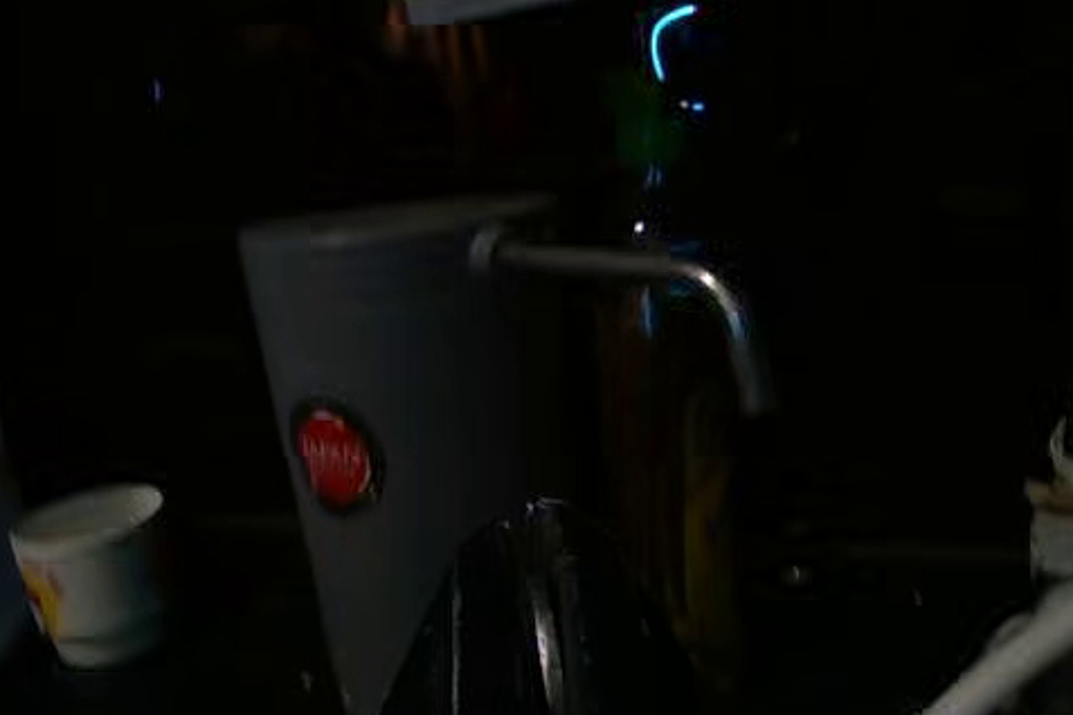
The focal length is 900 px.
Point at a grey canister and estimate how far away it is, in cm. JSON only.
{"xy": [388, 342], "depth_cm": 32.8}
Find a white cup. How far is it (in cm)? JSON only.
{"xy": [86, 545], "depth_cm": 49.7}
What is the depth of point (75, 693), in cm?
50.0
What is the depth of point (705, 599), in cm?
39.3
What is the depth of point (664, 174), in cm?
36.5
